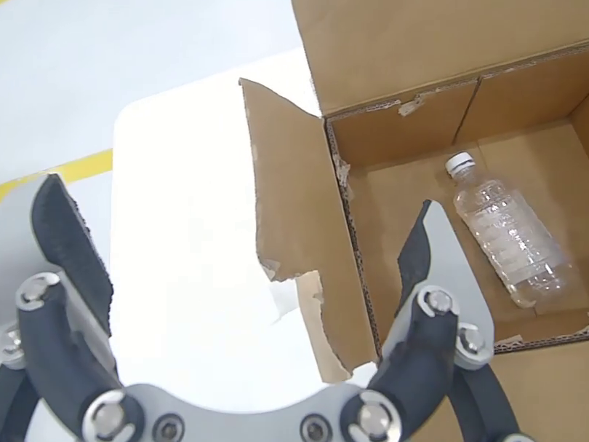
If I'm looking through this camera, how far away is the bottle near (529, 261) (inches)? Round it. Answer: about 14 inches
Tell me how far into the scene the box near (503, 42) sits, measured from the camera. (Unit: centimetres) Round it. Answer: about 31 centimetres
